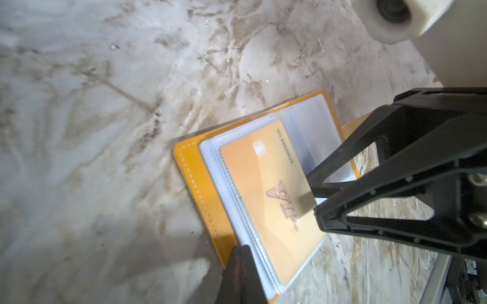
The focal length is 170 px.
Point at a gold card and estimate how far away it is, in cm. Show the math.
Pixel: (261, 158)
Edge pixels: (249, 134), (306, 259)
Size in pixels = sqrt((306 - 249)^2 + (259 - 134)^2) = 137 px
Real size: about 8.6 cm
Depth = focal length * real size / size in pixels = 170 * 8.6 / 137 = 10.7 cm
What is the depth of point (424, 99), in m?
0.108
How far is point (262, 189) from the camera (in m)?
0.106
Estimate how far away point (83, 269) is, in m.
0.069
